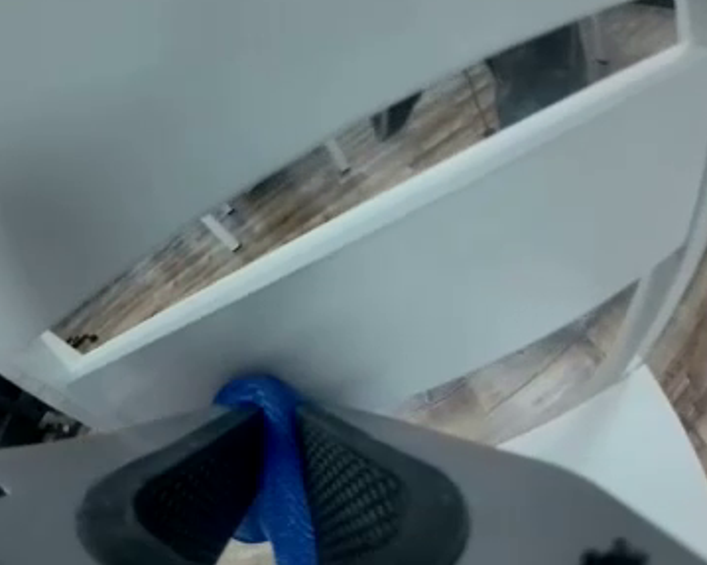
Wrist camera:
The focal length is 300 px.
Input: Please tell me whether the spot at (465, 138) or the spot at (274, 412) is farther from the camera.
Output: spot at (465, 138)
Input: Please tell me whether the spot at (166, 355) or the spot at (119, 233) is farther from the camera.
Output: spot at (166, 355)
Input: Please tell me whether the cloth seen at (280, 489) or the spot at (556, 343) is farther from the camera.
Output: spot at (556, 343)
Input: Please tell me whether the spot at (258, 327) or the spot at (493, 117) is farther from the camera.
Output: spot at (493, 117)
Input: What distance is there between the spot at (556, 343) and the cloth seen at (280, 489)? Measure in m.
Output: 0.792
